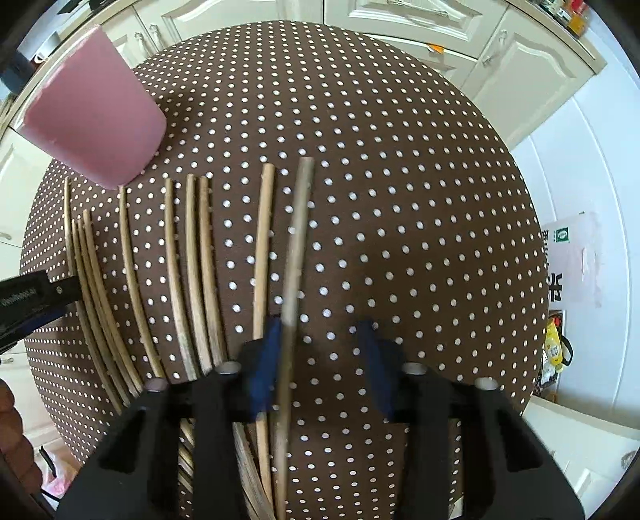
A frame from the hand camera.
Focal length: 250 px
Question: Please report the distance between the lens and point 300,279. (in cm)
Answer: about 12.6cm

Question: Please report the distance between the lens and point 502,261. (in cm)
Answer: about 12.7cm

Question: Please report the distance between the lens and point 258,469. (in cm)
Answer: about 10.9cm

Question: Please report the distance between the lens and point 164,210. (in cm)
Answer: about 13.3cm

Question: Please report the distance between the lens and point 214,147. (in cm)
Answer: about 13.9cm

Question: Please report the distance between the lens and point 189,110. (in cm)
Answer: about 14.5cm

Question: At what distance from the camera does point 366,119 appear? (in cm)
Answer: about 14.1cm

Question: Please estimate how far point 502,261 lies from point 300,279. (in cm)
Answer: about 12.8cm

